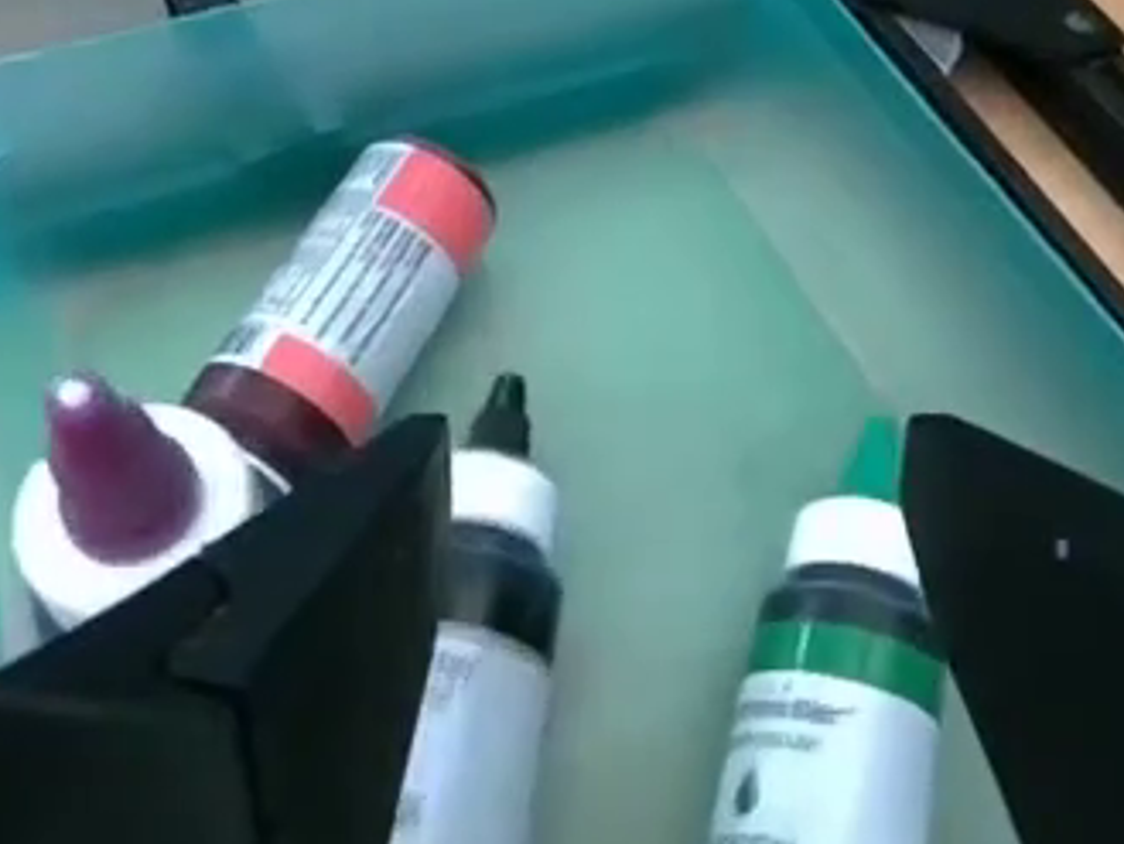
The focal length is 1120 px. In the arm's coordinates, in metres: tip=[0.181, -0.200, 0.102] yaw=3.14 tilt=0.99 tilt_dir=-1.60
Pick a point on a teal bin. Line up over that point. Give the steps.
Teal bin: pixel (353, 42)
Going straight down, the gripper lands at: (614, 758)
Gap right in the image ≈ -0.058 m
Gap up in the image ≈ 0.132 m
Image right, in the arm's axes = (cos(yaw), sin(yaw)) = (cos(3.14), sin(3.14)) = (-1.000, 0.002)
Image up, in the arm's axes = (-sin(yaw), cos(yaw)) = (-0.002, -1.000)
Move = gap right * image right + gap up * image up = -0.058 * (-1.000, 0.002) + 0.132 * (-0.002, -1.000) = (0.058, -0.132) m
Target = tip + move = (0.181, -0.200) + (0.058, -0.132) = (0.239, -0.332) m
Length of the move = sqrt(0.058^2 + (-0.132)^2) = 0.144 m
Lined up before moving (within 0.02 m)? 0.144 >= 0.02, so no
